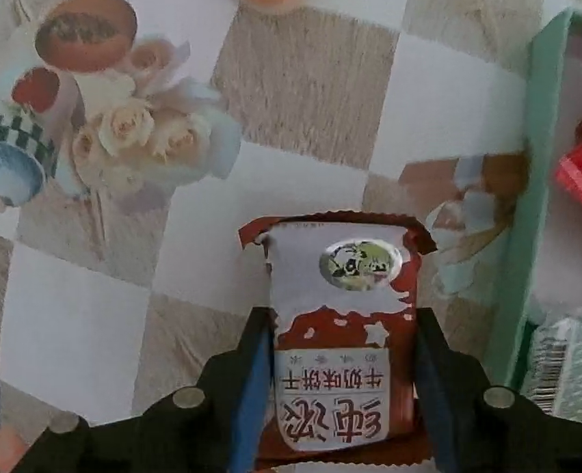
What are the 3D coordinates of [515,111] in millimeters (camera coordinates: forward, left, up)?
(149, -91, 51)

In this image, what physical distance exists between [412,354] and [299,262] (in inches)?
1.52

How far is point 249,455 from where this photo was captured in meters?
0.077

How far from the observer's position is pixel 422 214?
147 mm

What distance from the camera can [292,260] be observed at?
0.354 ft

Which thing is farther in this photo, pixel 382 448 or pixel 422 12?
pixel 422 12

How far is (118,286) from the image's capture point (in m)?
0.146

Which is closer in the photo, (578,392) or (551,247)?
(578,392)

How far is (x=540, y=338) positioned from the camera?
4.70 inches

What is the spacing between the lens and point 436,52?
0.489ft

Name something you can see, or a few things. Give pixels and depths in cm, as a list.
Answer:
- teal-rimmed white tray (542, 153): 12.4 cm
- brown-and-white milk biscuit packet (340, 290): 10.6 cm

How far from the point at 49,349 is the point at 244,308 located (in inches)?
3.31

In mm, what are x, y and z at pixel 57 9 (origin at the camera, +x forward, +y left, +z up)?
(148, 109, 99)

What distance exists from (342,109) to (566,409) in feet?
0.454

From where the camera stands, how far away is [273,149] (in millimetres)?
148

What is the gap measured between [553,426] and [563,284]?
0.103m

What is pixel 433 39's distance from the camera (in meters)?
0.149
